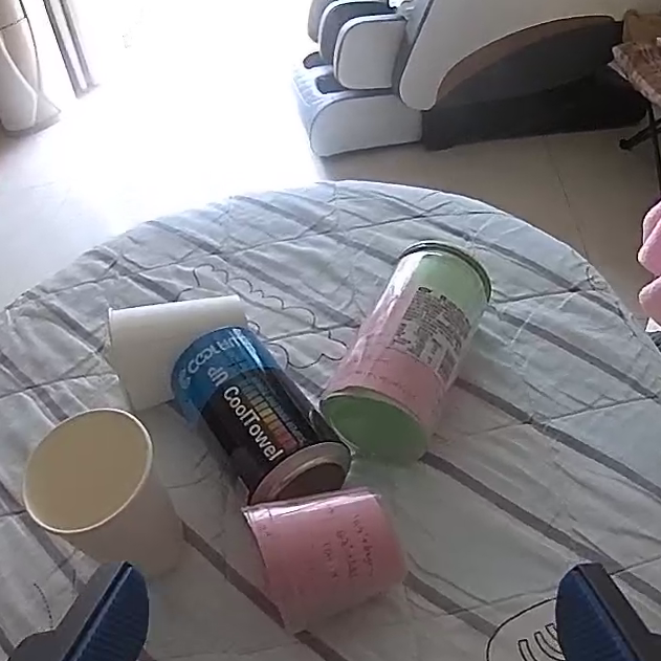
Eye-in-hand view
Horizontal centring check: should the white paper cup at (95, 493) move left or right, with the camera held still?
right

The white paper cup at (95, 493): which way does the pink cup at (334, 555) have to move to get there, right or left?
left

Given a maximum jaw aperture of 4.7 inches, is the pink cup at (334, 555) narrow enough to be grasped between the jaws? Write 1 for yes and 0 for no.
1

